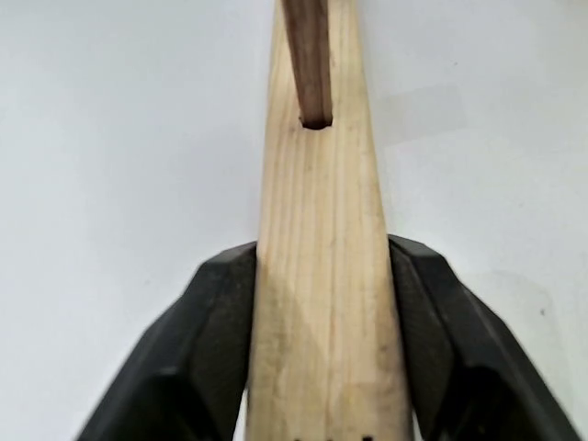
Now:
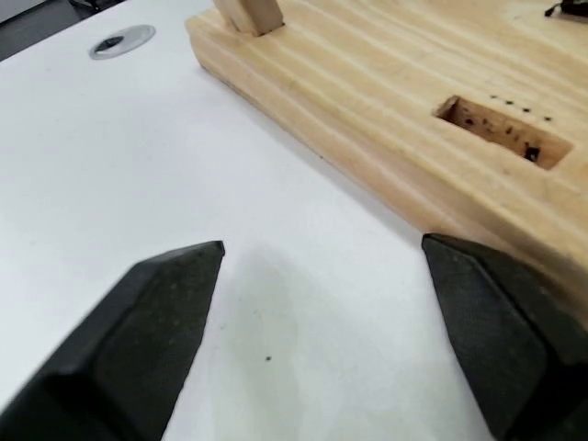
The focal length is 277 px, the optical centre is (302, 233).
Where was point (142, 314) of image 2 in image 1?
on the gripper
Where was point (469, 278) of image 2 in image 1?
on the gripper
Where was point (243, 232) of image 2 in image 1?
out of view
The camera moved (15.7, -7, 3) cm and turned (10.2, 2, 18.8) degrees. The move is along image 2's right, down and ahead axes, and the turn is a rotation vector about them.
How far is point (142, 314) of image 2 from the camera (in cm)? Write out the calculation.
Match in image 1: it moves with the camera, so can't triangulate
Estimated depth ≈ 5.9 cm
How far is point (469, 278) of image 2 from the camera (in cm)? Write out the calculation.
Match in image 1: it moves with the camera, so can't triangulate
Estimated depth ≈ 6.8 cm
